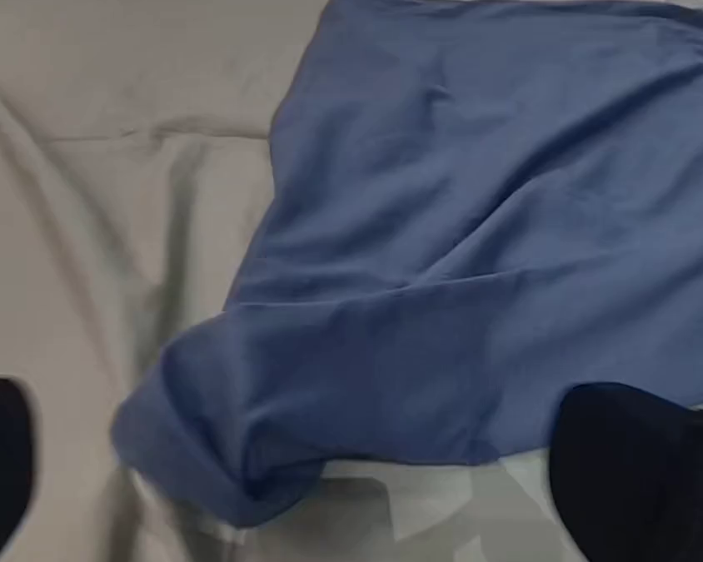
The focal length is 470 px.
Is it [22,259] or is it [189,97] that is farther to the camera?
[189,97]

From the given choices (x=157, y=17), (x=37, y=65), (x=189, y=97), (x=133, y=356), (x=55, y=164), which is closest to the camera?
(x=133, y=356)

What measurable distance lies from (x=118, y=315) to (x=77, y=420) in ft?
0.198

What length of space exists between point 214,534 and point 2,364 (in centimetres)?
14.4

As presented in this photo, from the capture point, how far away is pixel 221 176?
293mm

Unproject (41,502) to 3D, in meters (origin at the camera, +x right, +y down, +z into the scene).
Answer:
(-0.127, 0.106, 0.168)

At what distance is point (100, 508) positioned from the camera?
0.170 meters

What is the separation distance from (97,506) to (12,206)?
8.75 inches

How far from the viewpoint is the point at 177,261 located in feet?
0.820

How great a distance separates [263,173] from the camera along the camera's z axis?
0.294 metres

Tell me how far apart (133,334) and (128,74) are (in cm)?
29.7

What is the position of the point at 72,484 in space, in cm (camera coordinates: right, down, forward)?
(-11.4, 9.6, 17.5)

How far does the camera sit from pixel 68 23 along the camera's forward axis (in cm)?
49.5

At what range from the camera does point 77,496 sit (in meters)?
0.172

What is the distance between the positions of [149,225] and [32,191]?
0.110m

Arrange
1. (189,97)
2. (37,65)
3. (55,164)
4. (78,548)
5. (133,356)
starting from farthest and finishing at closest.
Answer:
(37,65) → (189,97) → (55,164) → (133,356) → (78,548)

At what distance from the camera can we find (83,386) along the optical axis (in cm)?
20.4

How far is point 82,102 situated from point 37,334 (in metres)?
0.247

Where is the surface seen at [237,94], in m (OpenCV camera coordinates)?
(-0.092, -0.150, 0.356)

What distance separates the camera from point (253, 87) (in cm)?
36.4

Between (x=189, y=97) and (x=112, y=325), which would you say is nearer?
(x=112, y=325)

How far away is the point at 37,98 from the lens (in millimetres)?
366
